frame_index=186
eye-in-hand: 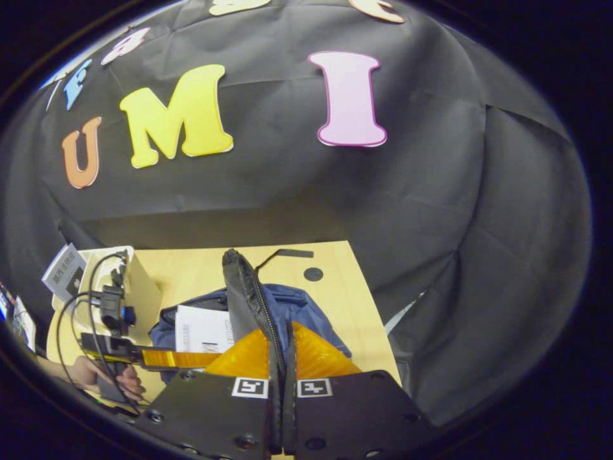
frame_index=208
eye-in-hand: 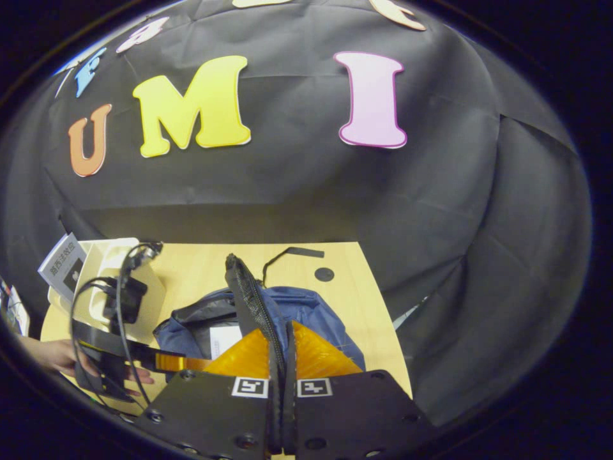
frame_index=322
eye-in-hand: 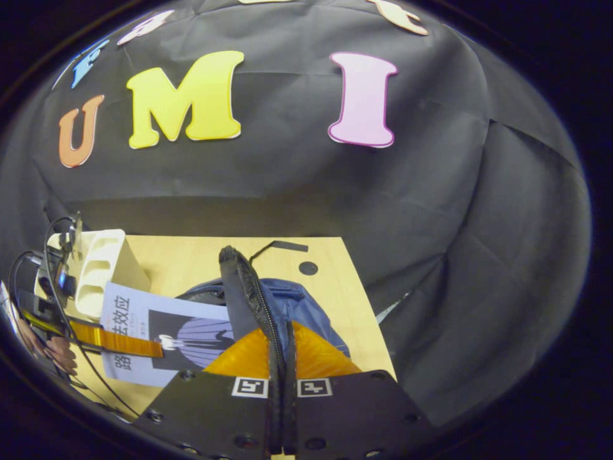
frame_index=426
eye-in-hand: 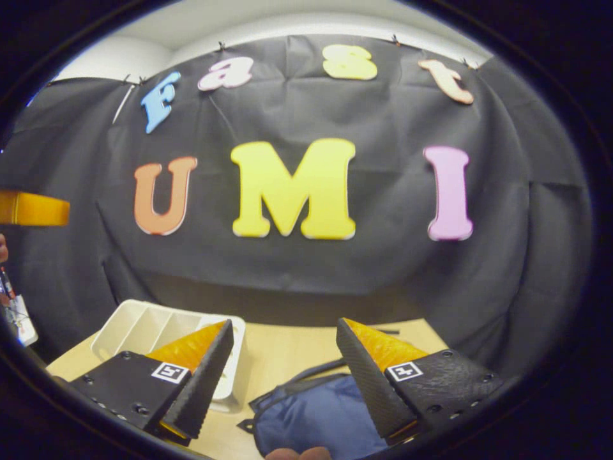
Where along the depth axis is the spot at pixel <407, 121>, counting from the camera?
52.6 cm
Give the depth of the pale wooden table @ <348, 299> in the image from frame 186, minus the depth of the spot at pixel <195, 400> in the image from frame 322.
46.7 cm
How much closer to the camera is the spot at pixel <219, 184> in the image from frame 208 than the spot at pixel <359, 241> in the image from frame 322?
15.8 cm
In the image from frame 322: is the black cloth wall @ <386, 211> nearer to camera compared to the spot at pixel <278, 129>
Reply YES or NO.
NO
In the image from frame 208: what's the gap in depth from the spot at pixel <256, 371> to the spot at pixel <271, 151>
40.9 cm
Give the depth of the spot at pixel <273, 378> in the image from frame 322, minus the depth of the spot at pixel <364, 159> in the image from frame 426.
-48.6 cm
